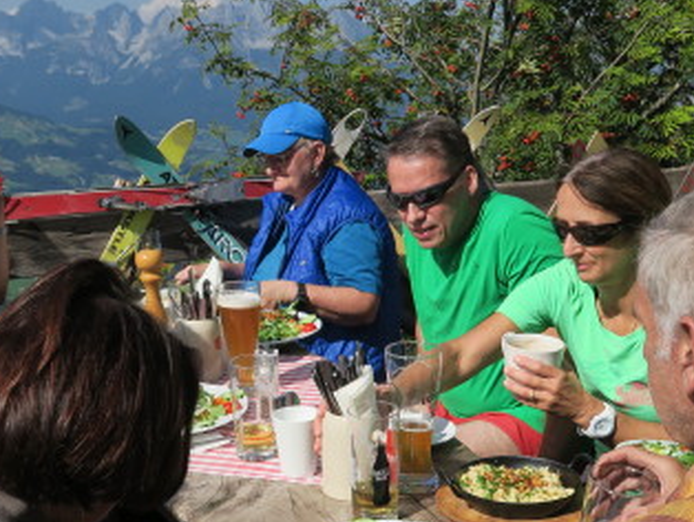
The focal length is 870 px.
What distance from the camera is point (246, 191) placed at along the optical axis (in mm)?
5678

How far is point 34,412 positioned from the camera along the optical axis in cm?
141

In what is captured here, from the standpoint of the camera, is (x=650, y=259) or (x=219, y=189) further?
(x=219, y=189)

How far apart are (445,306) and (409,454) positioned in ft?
6.16

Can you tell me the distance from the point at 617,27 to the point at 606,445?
6863mm

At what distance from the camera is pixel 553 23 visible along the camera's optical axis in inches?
375

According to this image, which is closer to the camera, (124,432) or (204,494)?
(124,432)

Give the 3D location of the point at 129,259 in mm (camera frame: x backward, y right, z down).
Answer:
(-5380, -1356, -4)

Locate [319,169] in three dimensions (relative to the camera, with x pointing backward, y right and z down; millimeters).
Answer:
(-4944, -161, -502)

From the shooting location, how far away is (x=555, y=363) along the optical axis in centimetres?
277

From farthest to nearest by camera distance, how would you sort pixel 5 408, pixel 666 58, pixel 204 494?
pixel 666 58
pixel 204 494
pixel 5 408

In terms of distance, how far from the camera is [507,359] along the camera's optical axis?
279cm

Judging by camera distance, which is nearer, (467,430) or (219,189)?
(467,430)

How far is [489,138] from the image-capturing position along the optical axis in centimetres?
893

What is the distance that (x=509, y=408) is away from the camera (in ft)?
12.9

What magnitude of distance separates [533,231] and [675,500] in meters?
2.94

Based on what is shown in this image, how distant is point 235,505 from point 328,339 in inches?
76.9

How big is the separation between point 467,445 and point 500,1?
7225 mm

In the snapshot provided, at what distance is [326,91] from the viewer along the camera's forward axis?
31.4 feet

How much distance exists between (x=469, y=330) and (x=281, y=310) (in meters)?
0.93

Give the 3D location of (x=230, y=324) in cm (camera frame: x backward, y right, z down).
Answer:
(-356, -48, 26)

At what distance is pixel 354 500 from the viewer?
95.6 inches

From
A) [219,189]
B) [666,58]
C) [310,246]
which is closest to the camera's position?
[310,246]
